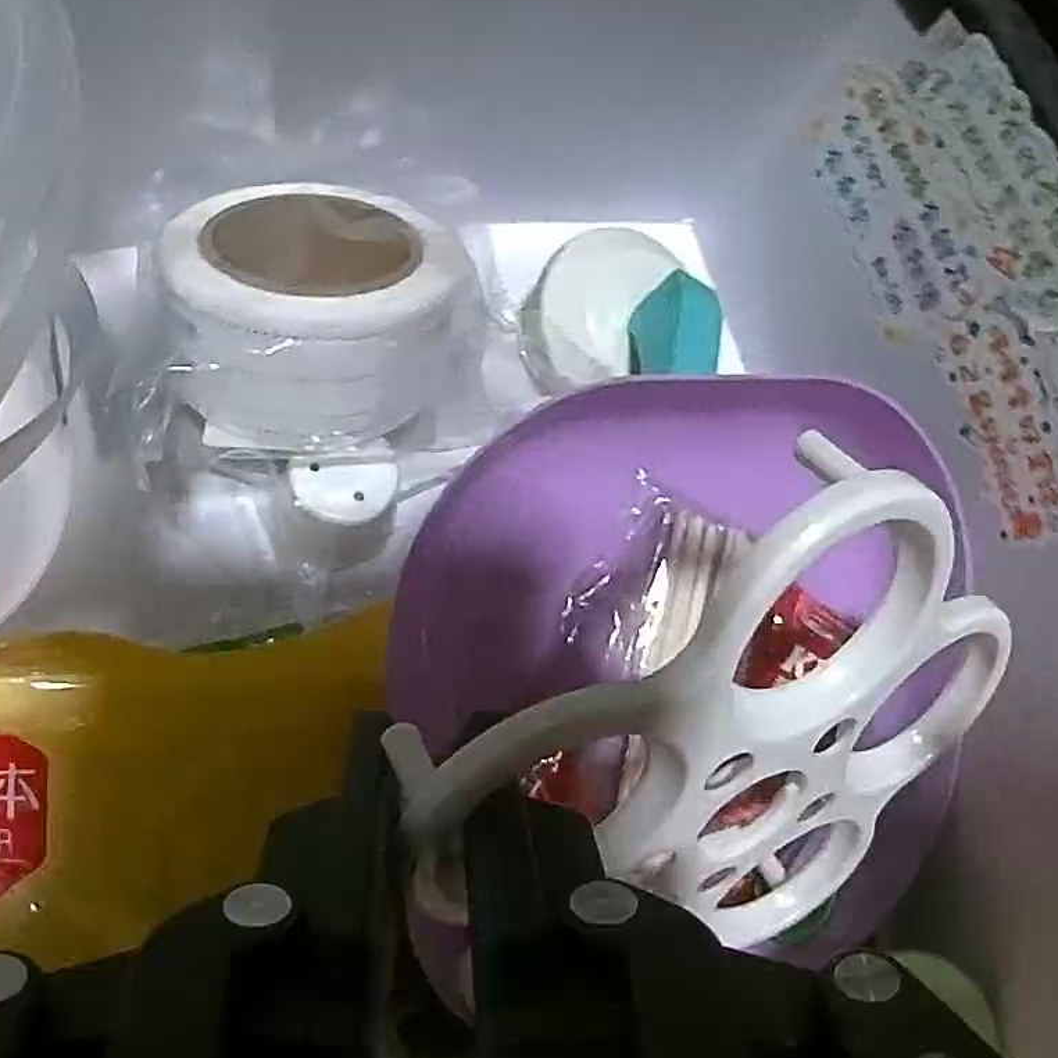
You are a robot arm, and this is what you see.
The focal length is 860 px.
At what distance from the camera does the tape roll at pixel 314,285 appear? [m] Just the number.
0.154
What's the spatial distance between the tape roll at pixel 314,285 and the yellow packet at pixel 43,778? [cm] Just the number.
9.9
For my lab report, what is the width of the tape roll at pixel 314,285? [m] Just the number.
0.056
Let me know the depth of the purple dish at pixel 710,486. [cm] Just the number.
14.7
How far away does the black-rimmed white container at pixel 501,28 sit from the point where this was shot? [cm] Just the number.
15.6
